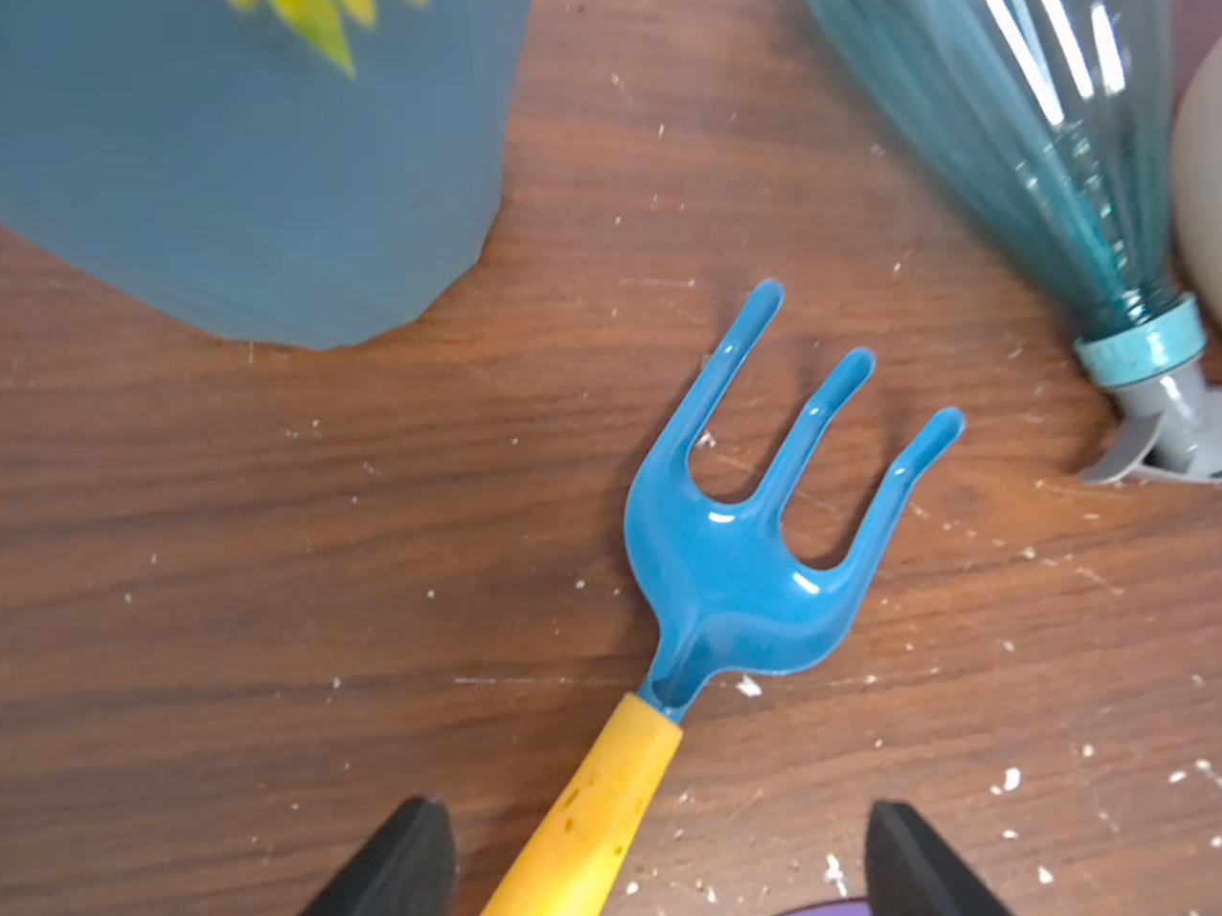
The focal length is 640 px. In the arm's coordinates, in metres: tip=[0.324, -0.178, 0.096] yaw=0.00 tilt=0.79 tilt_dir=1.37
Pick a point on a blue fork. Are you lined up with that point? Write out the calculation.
Blue fork: pixel (736, 542)
Going straight down, the gripper lands at: (598, 748)
Offset right in the image ≈ 0.038 m
Offset up in the image ≈ 0.048 m
Image right, in the arm's axes = (cos(yaw), sin(yaw)) = (cos(0.00), sin(0.00)) = (1.000, 0.000)
Image up, in the arm's axes = (-sin(yaw), cos(yaw)) = (0.000, 1.000)
Move = offset right × image right + offset up × image up = 0.038 × (1.000, 0.000) + 0.048 × (0.000, 1.000) = (0.038, 0.048) m
New position = tip + move = (0.324, -0.178) + (0.038, 0.048) = (0.362, -0.130) m
Length of the move = √(0.038² + 0.048²) = 0.061 m
Lined up (within 0.02 m)? 0.061 ≥ 0.02, so no
